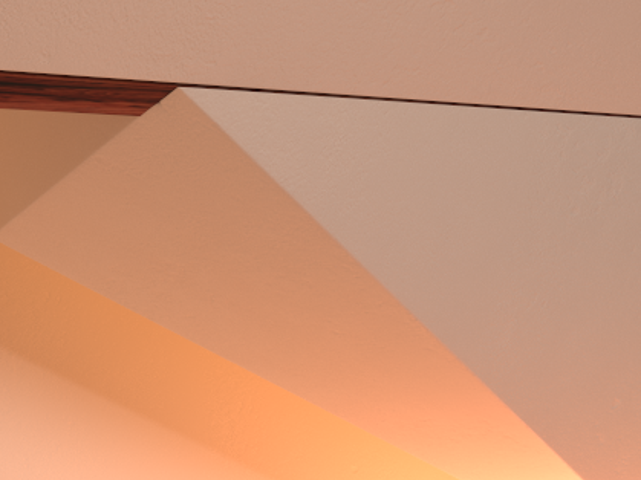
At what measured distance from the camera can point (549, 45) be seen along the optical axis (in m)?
2.36

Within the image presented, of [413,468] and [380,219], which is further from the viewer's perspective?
[413,468]

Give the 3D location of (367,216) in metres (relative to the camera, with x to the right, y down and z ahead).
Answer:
(0.08, -0.04, 2.33)

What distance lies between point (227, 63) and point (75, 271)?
785 millimetres

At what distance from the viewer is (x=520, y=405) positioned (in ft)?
8.93

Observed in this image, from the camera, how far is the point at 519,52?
234cm

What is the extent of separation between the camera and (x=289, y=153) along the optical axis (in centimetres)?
220

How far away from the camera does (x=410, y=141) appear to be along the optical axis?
91.6 inches

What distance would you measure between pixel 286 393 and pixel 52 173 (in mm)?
1352

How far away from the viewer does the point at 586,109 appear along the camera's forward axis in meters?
2.53

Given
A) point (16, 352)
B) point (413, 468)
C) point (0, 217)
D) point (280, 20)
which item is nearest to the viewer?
point (280, 20)

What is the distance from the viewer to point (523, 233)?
2.55 metres

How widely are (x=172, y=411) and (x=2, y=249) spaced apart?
0.58 meters

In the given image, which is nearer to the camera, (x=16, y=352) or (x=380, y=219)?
(x=380, y=219)

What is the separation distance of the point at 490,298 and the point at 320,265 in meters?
0.36

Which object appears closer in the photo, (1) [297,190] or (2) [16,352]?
(1) [297,190]

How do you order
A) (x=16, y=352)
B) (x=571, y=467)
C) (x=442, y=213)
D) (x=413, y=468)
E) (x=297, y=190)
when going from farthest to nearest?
(x=413, y=468) → (x=16, y=352) → (x=571, y=467) → (x=442, y=213) → (x=297, y=190)

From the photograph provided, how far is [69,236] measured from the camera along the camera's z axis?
2554 mm

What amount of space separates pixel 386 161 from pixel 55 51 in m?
0.65

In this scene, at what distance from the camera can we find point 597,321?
109 inches

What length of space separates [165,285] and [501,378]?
678 mm

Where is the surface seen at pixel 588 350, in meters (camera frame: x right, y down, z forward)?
(0.54, 0.23, 2.77)

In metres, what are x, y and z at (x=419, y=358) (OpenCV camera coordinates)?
(0.19, 0.23, 2.61)
